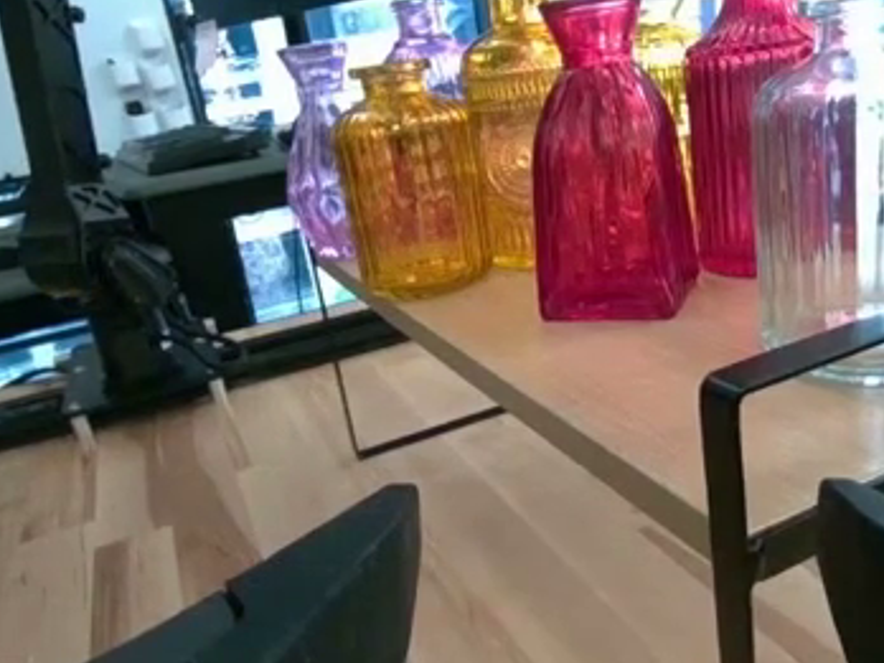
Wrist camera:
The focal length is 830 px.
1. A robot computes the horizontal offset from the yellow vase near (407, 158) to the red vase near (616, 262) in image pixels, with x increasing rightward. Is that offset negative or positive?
Positive
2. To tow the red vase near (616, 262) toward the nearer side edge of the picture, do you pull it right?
Yes
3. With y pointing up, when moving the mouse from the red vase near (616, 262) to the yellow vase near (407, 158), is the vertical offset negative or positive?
Positive
